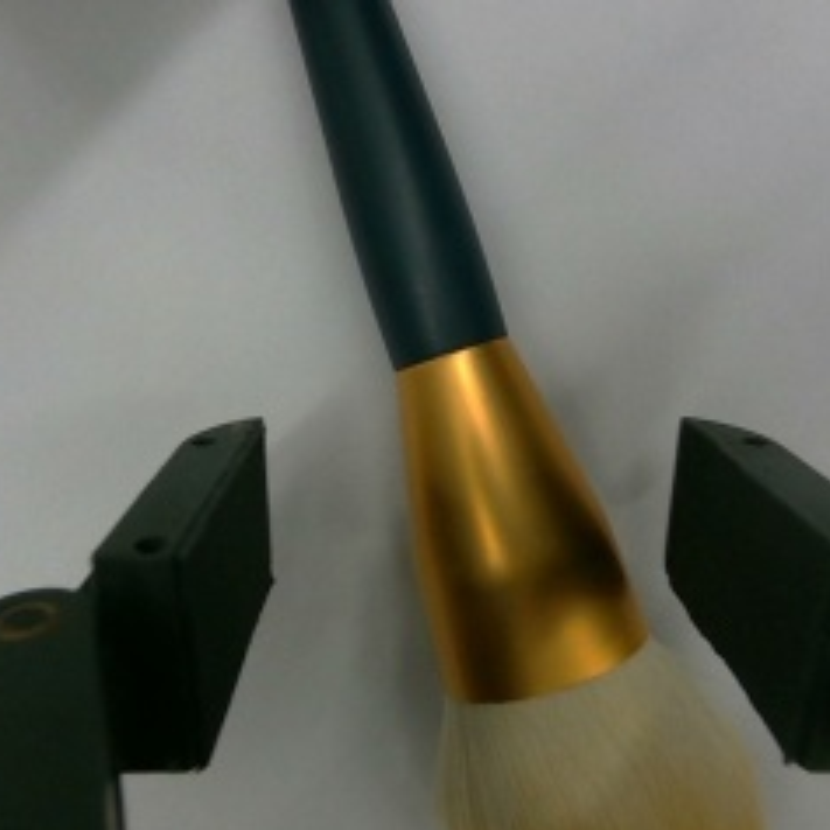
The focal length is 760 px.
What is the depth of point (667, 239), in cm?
11.4
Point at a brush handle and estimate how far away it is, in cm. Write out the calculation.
Position in the image: (418, 246)
Opposite edges: (339, 187), (446, 154)
Apparent size = √((446 - 339)² + (187 - 154)²) = 112 px
Physical size ≈ 1.3 cm
Distance from the camera = focal length × physical size / apparent size = 760 × 1.3 / 112 = 8.8 cm
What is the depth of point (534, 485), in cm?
8.7
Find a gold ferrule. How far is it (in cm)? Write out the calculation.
Position in the image: (530, 604)
Opposite edges: (445, 355), (556, 687)
Apparent size = √((556 - 445)² + (687 - 355)²) = 350 px
Physical size ≈ 4.0 cm
Distance from the camera = focal length × physical size / apparent size = 760 × 4.0 / 350 = 8.7 cm
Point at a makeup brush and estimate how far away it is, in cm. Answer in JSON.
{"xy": [593, 754], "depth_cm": 8.5}
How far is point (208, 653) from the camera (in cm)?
6.8
